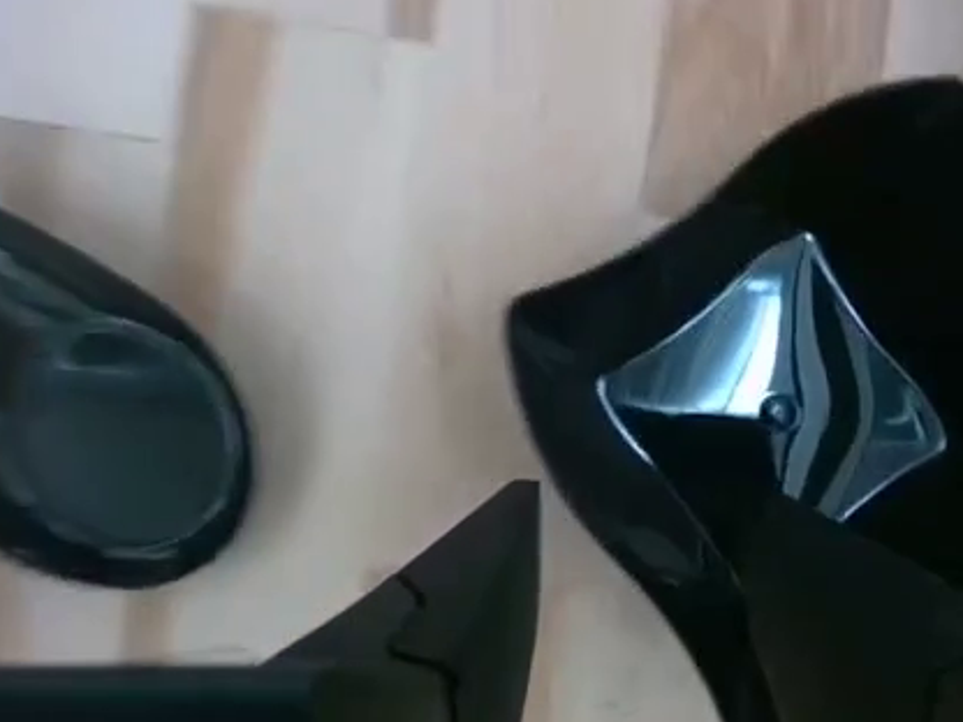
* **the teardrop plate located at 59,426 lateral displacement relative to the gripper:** 97 mm left
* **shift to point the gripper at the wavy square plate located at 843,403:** 35 mm right; 9 mm up
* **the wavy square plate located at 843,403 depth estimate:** 126 mm
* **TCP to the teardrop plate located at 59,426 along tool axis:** 19 mm
